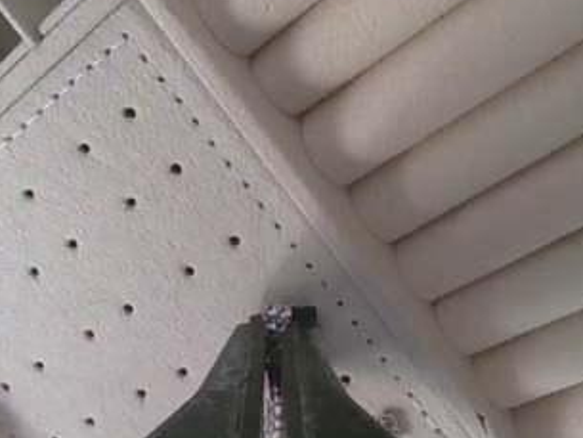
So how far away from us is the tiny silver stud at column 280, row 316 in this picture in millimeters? 147 mm.
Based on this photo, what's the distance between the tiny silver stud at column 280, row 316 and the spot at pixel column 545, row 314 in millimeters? 46 mm.
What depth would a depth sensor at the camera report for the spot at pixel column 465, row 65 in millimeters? 126 mm.
